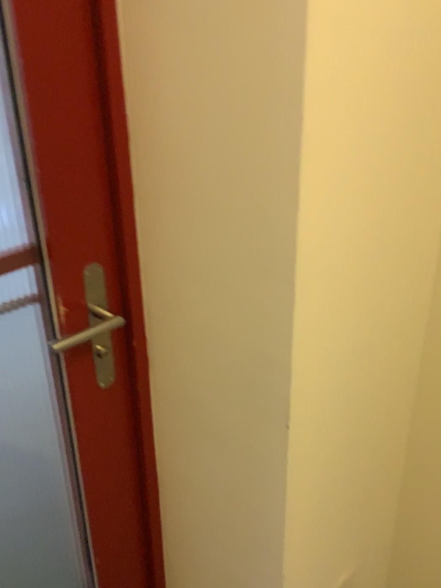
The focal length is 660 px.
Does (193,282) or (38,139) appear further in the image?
(193,282)

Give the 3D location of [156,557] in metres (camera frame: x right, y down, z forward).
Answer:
(-0.14, 0.56, 1.40)

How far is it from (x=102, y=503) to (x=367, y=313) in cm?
62

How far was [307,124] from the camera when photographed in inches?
30.5

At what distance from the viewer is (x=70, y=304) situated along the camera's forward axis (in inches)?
40.3

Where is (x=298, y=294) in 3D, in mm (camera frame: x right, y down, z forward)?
(102, 1, 879)

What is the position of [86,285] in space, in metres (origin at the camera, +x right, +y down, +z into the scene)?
(-0.21, -0.01, 1.06)

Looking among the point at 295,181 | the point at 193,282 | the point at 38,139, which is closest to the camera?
the point at 295,181

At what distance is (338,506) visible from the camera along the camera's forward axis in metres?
1.21

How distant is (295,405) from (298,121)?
0.41 metres

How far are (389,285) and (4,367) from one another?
4.77ft

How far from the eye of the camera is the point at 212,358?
1024mm

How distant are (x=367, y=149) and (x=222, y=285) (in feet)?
0.89

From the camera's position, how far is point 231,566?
121 cm

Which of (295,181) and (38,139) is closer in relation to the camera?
(295,181)

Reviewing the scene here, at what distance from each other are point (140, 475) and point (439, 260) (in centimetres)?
69

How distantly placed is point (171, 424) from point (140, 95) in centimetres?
56

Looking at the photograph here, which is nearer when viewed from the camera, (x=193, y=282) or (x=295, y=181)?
(x=295, y=181)

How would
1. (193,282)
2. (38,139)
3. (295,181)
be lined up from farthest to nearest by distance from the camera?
(193,282) → (38,139) → (295,181)

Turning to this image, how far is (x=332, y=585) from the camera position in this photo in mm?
1332

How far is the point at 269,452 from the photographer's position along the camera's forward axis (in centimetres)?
100

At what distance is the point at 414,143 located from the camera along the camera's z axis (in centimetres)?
98

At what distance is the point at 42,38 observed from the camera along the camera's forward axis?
87 centimetres
